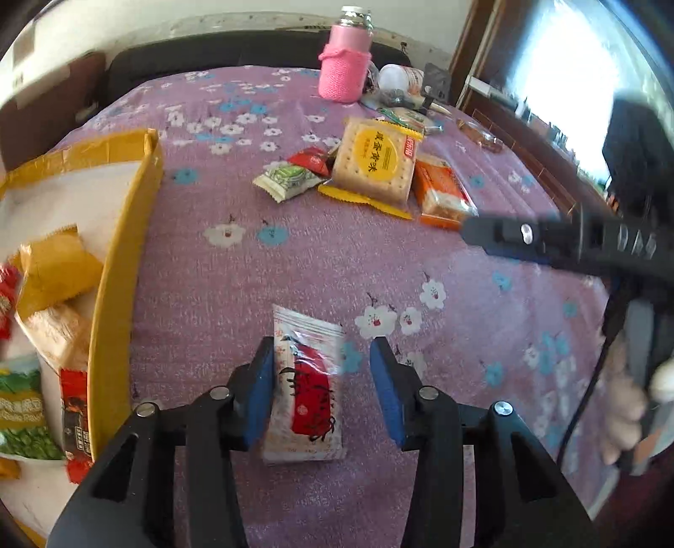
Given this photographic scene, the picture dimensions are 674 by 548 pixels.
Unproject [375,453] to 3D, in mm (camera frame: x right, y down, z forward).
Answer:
(25, 85, 102)

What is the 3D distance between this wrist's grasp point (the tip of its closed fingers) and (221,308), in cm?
5.9

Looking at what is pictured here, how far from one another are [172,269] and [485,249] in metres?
0.18

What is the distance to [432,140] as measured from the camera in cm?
33.6

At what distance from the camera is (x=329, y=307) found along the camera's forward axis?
14.7 cm

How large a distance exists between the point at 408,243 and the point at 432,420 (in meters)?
0.15

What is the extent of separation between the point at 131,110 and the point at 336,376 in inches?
19.48

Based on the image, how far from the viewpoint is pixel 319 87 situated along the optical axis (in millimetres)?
371

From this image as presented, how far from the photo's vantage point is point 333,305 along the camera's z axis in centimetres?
14.8

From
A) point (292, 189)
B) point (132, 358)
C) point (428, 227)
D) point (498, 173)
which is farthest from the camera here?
point (498, 173)

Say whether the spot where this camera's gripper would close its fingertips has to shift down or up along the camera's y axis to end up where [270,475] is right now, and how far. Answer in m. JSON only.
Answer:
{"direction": "down", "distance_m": 0.053}

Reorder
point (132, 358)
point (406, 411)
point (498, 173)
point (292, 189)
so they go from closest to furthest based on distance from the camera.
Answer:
1. point (406, 411)
2. point (132, 358)
3. point (292, 189)
4. point (498, 173)

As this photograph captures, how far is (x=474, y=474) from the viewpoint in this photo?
0.314ft

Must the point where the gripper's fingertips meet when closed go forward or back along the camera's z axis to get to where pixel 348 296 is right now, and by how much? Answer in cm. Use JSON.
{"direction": "forward", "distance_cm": 2.3}

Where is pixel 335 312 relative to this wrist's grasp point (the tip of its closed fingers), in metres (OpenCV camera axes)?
(0.006, -0.014, 0.015)

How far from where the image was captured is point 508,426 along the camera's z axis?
0.05 metres

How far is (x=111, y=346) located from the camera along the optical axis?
0.267 ft

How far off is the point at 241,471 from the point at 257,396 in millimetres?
48

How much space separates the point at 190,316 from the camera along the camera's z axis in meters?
0.13

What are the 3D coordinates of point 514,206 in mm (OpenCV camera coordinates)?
(260, -96, 277)

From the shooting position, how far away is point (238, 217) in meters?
0.17

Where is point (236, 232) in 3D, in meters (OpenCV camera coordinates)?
(-0.059, -0.029, 0.165)

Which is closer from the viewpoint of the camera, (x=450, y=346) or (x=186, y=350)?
(x=186, y=350)

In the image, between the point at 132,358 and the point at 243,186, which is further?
the point at 243,186

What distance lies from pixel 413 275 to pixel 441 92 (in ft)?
1.38

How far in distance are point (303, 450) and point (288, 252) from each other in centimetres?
11.5

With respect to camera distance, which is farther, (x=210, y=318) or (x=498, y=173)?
(x=498, y=173)
